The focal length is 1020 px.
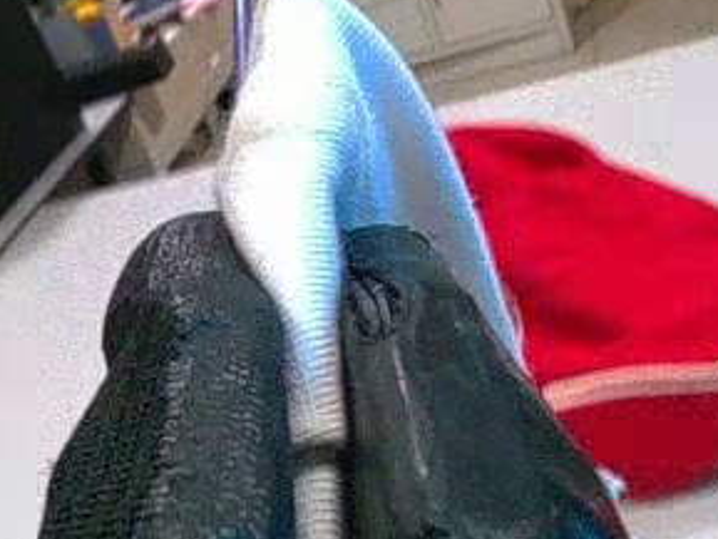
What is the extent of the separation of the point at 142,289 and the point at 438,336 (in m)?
0.022

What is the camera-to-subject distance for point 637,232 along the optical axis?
0.564 m

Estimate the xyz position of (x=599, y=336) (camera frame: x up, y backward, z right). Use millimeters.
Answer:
(-33, -520, 115)

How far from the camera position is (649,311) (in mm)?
509

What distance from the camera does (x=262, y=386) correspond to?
2.62 inches

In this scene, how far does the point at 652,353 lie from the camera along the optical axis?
0.470 metres

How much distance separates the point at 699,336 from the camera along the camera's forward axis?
18.75 inches

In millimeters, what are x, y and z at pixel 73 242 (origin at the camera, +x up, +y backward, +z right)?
(23, -914, -268)

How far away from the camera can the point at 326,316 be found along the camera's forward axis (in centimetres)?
7.4

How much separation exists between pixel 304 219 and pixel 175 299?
0.012 m

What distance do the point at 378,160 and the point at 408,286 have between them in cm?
1.8

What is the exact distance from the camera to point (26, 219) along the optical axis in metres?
1.008

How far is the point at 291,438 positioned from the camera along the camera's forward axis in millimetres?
69

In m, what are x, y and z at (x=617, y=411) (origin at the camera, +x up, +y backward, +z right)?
(-0.060, -0.458, 0.108)

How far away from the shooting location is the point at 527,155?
0.626 m

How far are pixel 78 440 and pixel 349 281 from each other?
0.079ft
